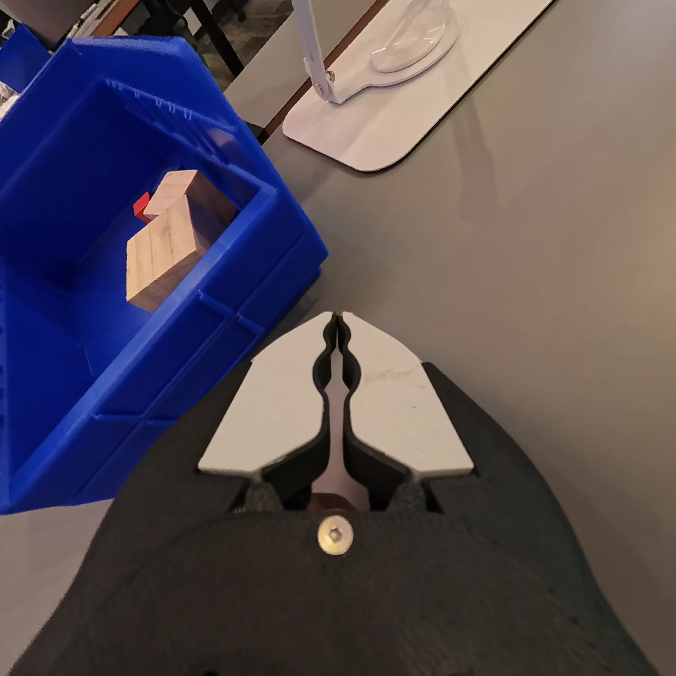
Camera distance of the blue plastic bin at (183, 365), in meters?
0.150 m
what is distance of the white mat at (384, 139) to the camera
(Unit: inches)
8.7 in
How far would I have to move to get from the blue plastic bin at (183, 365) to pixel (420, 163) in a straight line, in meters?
0.205 m
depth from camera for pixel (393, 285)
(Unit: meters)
0.178 m
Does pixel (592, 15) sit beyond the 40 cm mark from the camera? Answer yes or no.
no
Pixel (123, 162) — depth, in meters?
0.297 m
